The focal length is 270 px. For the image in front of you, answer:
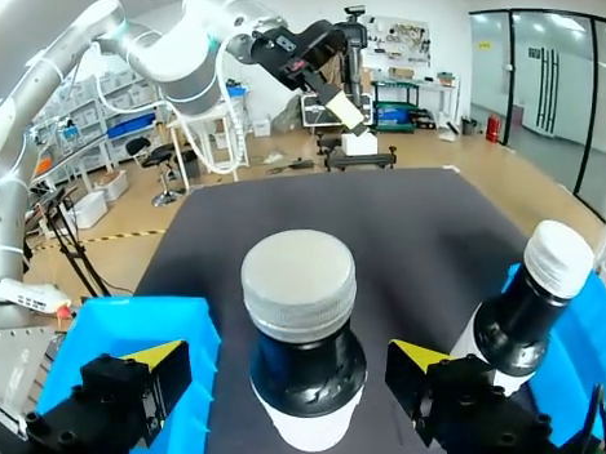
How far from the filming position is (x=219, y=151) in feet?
10.532

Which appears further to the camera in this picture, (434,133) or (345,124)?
(434,133)

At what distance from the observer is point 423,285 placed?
0.330 m

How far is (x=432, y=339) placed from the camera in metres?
0.262

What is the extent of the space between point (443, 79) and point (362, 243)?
186.82 inches

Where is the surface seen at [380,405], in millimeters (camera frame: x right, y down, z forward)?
(74, 165, 208)

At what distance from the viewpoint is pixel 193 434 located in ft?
0.519

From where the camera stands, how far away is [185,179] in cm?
209.6

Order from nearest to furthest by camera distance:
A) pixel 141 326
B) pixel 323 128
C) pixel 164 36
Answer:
pixel 141 326, pixel 164 36, pixel 323 128

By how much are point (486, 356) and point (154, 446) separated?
11.22 inches

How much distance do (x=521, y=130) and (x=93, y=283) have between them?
16.897 ft

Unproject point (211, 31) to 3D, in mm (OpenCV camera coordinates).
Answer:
(-137, -304, 322)

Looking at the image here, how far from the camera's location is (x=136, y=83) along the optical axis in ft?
10.375

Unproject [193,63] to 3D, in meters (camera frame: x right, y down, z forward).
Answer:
(-0.163, -0.252, 0.337)

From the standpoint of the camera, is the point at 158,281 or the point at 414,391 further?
the point at 158,281

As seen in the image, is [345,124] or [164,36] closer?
[345,124]

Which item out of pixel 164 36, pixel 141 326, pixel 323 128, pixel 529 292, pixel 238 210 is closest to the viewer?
pixel 529 292

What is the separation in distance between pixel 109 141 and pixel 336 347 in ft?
15.551

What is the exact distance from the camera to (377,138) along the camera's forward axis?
3.354m

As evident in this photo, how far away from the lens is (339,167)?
240.8 cm

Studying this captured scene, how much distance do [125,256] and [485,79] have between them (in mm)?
5503

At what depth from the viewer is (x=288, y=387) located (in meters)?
0.105

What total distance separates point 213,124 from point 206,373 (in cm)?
373.1
